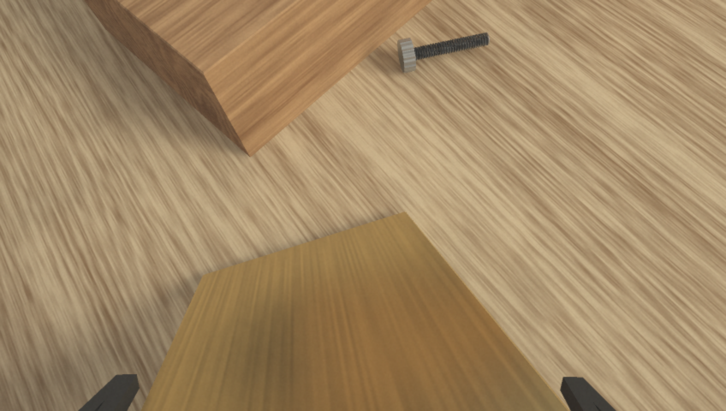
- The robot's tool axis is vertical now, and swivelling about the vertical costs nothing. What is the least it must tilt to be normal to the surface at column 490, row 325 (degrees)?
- 47 deg.
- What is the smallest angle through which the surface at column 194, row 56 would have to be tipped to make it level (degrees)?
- 0 deg.
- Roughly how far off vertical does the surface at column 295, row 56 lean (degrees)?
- 0 deg.
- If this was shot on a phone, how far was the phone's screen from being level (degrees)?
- 26 deg.
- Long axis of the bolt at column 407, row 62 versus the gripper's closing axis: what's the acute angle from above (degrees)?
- 11 deg.
